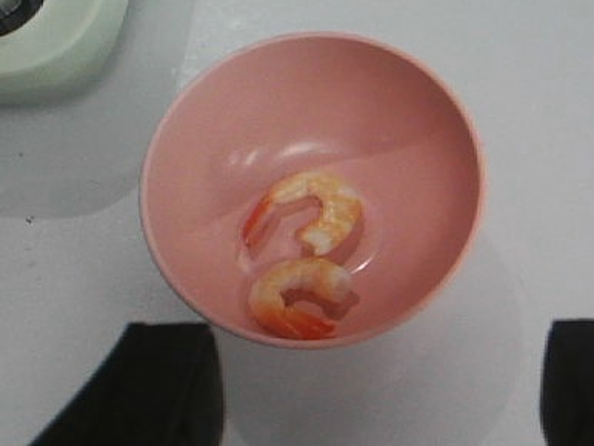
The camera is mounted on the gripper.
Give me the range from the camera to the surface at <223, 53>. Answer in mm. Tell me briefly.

From the lens, the surface at <223, 53> is about 395 mm away.

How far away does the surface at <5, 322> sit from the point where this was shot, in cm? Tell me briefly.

Relative to the camera, the surface at <5, 322> sits at a depth of 35 cm.

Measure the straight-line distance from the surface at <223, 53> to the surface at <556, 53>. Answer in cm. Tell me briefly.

The distance of the surface at <223, 53> from the surface at <556, 53> is about 17 cm.

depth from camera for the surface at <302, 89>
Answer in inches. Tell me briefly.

The camera sees the surface at <302, 89> at a depth of 13 in.

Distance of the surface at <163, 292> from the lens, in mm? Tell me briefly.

The distance from the camera to the surface at <163, 292> is 351 mm.

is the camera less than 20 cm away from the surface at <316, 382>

No

